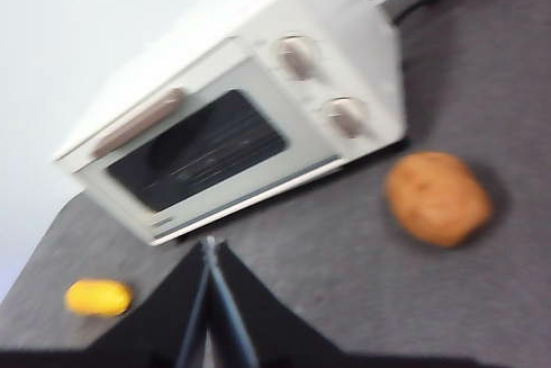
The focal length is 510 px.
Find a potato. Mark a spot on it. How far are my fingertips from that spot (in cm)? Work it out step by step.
Where the fingertips would meet: pixel (214, 252), depth ≈ 13.4 cm
Potato: pixel (439, 198), depth ≈ 36.5 cm
Ahead = object depth - fingertip depth = 36.5 - 13.4 = 23.1 cm
Right of the fingertips ≈ 16.1 cm
Down from the fingertips ≈ 0.6 cm
Total distance = sqrt(ahead^2 + right^2 + down^2) = sqrt(23.1^2 + 16.1^2 + 0.6^2) = 28.2 cm
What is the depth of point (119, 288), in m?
0.656
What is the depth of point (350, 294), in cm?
42.5
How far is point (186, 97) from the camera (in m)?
0.498
